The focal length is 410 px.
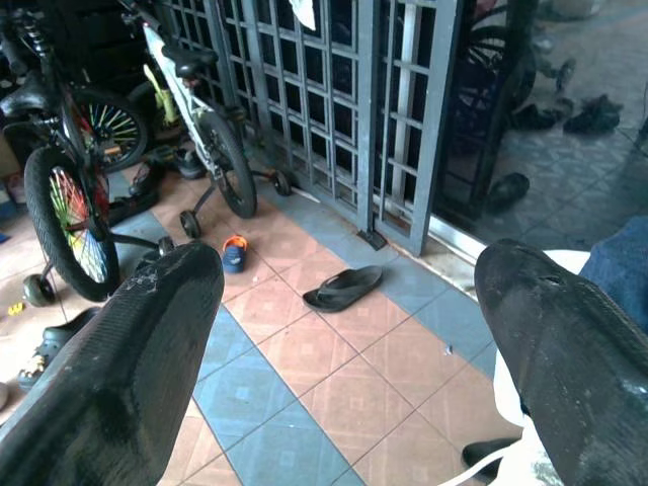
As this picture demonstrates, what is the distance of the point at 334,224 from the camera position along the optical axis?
1514 millimetres

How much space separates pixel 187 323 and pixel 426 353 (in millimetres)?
1082

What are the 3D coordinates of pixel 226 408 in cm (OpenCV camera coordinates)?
(-24.6, 40.5, 100.1)

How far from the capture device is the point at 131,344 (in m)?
0.062

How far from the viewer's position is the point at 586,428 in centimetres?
6.6

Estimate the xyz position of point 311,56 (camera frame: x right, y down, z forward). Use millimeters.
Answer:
(-51, -591, 1309)

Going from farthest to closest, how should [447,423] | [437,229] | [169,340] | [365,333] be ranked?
[437,229]
[365,333]
[447,423]
[169,340]

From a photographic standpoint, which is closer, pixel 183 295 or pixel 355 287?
pixel 183 295

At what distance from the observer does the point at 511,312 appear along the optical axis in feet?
0.279

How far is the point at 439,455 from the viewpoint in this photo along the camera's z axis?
2.960 feet

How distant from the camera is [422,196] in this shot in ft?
3.988

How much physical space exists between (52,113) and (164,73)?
0.521m

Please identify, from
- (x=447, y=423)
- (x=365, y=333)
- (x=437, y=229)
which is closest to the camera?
(x=447, y=423)

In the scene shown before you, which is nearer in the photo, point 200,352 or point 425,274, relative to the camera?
point 200,352

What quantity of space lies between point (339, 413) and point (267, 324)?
333 millimetres

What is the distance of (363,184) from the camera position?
1354 millimetres

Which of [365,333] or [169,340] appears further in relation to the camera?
[365,333]

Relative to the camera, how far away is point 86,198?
4.141ft

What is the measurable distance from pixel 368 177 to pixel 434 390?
2.178 ft

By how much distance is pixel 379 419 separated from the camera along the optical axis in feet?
3.169

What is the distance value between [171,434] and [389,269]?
1.272 meters

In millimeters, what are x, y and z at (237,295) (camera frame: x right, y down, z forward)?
(-278, 164, 1274)
